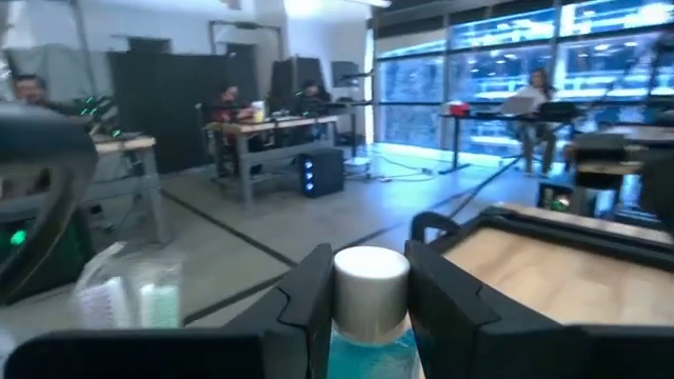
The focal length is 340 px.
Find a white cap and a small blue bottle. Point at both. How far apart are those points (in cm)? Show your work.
White cap: pixel (371, 267), depth ≈ 9.1 cm
Small blue bottle: pixel (359, 361), depth ≈ 9.6 cm
Offset across the image ≈ 2.8 cm
Depth offset = 9.6 - 9.1 = 0.5 cm
Straight-line distance = √(offset across the image² + depth offset²) = √(2.8² + 0.5²) = 2.8 cm
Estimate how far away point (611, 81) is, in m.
3.615
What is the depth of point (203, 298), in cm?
204.8
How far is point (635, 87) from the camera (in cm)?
335.2
